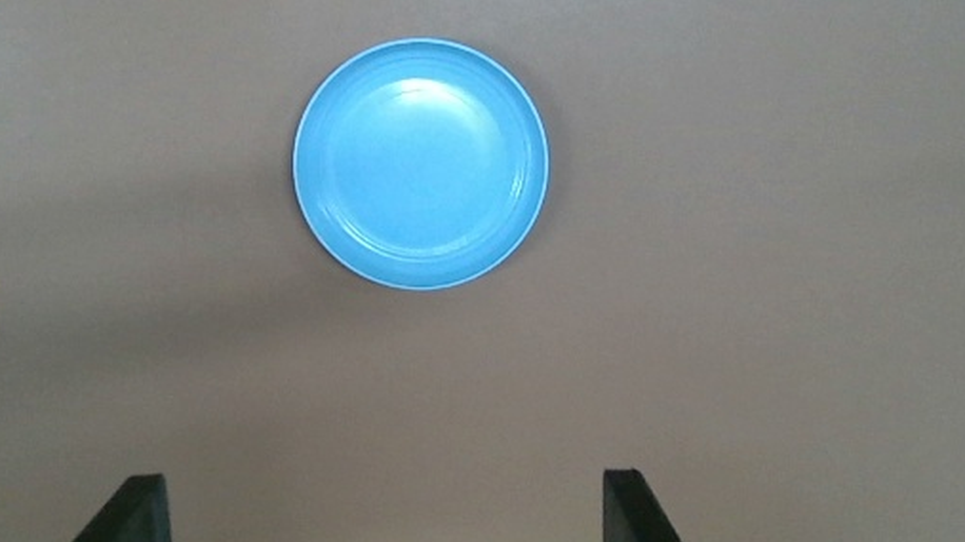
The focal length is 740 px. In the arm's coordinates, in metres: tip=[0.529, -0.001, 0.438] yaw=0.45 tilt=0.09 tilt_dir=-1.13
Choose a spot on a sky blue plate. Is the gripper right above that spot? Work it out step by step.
Sky blue plate: pixel (421, 154)
Going straight down, the gripper lands at: (417, 175)
Error right in the picture ≈ 0.004 m
Error up in the picture ≈ 0.017 m
Picture right, in the arm's axes = (cos(yaw), sin(yaw)) = (cos(0.45), sin(0.45)) = (0.900, 0.435)
Picture up, in the arm's axes = (-sin(yaw), cos(yaw)) = (-0.435, 0.900)
Move = error right × picture right + error up × picture up = 0.004 × (0.900, 0.435) + 0.017 × (-0.435, 0.900) = (-0.004, 0.017) m
Goal = tip + move = (0.529, -0.001) + (-0.004, 0.017) = (0.525, 0.016) m
Length of the move = √((-0.004)² + 0.017²) = 0.017 m
Lined up (within 0.02 m)? 0.017 < 0.02, so yes
